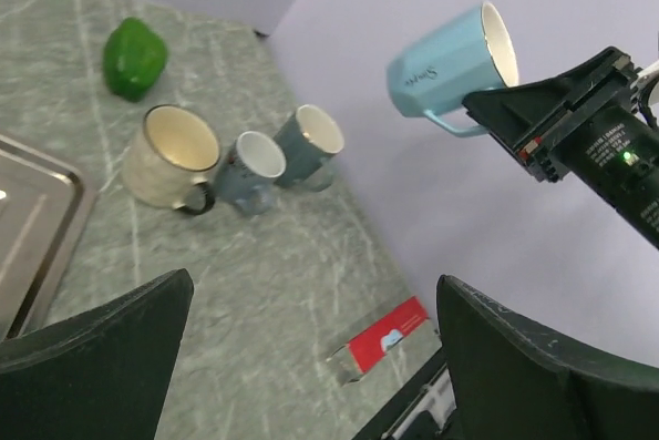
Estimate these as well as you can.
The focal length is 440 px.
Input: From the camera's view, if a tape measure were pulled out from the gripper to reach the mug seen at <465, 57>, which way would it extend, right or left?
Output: Right.
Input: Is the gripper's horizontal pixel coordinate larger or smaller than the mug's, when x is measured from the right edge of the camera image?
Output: Larger.
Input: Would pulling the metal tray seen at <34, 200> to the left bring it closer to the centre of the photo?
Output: No.
